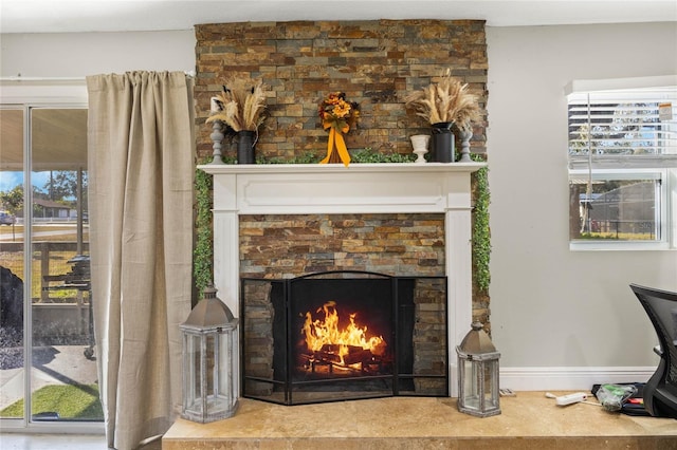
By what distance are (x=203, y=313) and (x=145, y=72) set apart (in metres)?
1.43

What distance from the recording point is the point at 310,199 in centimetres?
241

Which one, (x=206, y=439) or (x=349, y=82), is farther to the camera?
(x=349, y=82)

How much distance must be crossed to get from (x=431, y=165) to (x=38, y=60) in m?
2.42

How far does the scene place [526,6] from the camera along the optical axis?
7.56 feet

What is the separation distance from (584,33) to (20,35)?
11.1ft

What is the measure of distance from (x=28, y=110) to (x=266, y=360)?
6.97 feet

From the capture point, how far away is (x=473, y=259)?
8.02 feet

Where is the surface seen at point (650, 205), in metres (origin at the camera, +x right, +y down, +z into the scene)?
(1.90, -0.12, 2.57)

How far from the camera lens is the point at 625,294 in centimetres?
250

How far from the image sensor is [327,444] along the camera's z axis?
197cm

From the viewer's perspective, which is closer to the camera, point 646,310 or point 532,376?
point 646,310

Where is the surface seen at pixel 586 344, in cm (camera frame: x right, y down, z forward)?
(147, 71, 250)

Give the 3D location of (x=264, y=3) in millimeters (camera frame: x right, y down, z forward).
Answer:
(-397, -1197, 2279)

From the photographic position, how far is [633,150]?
255 cm

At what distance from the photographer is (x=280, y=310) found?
7.73 feet

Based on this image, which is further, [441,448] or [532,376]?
[532,376]

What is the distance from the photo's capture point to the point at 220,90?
247 centimetres

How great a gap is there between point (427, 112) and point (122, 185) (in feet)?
5.83

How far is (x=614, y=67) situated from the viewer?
2504 millimetres

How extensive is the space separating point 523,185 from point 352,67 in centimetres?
122
